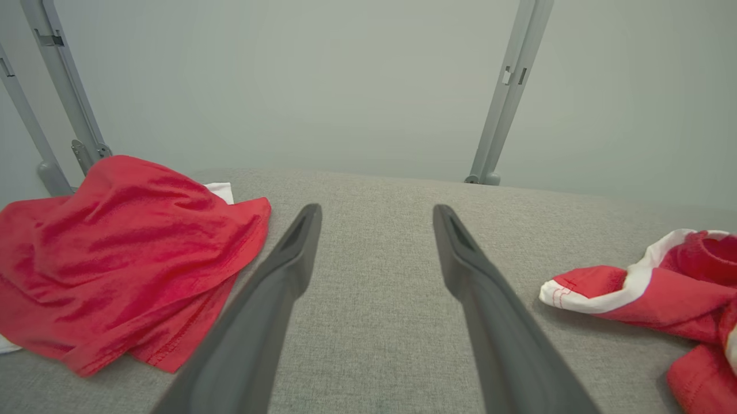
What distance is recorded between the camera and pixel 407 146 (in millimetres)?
685

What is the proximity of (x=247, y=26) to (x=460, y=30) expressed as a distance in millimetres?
429

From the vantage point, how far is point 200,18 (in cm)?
55.3

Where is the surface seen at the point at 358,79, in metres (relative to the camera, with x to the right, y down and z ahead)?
(-0.020, -0.259, 0.609)

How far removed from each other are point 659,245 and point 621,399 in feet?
0.71

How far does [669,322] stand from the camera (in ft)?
0.63

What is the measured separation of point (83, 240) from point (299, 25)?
0.53 metres

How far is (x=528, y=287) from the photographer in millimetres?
247

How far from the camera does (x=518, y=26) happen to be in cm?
54.7

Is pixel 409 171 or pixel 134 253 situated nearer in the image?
pixel 134 253

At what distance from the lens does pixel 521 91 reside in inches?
24.40

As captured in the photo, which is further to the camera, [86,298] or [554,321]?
[554,321]

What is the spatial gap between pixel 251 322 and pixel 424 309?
0.18 m

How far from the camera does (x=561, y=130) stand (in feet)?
2.17

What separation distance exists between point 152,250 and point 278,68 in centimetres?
50.9

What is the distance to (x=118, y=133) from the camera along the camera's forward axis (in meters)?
0.69

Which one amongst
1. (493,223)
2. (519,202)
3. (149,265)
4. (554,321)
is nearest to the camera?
(149,265)

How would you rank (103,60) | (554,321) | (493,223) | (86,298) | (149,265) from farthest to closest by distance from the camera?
(103,60), (493,223), (554,321), (149,265), (86,298)

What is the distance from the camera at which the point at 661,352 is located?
0.20 m

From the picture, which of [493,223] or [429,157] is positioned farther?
[429,157]

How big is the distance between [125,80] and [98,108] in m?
0.12

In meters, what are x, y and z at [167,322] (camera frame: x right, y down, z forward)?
(-0.132, 0.082, 0.181)

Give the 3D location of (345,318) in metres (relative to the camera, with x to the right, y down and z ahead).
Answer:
(-0.017, 0.091, 0.212)
